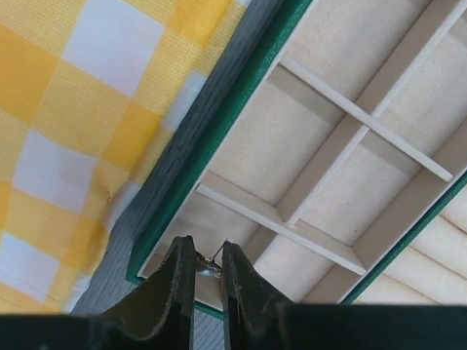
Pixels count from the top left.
1. gripper needs to line up with the yellow checked cloth located at [22, 111] — move left or right?
Left
2. For the yellow checked cloth located at [22, 111] to reach the tiny silver stud located at [209, 266], which vertical direction in the image does it need to move?
Down
3. The tiny silver stud located at [209, 266] stays where it is. Does the yellow checked cloth located at [22, 111] need to be moved left or right to reach it?
Right
